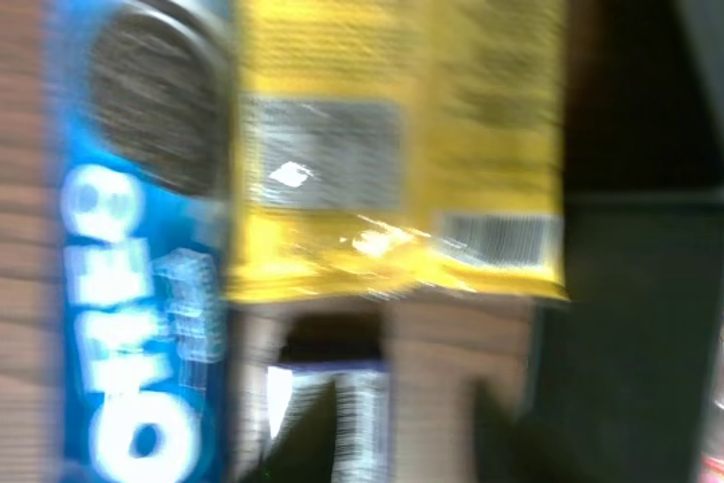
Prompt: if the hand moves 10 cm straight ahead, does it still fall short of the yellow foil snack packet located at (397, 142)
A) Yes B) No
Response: B)

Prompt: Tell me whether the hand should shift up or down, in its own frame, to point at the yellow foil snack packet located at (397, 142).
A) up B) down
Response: A)

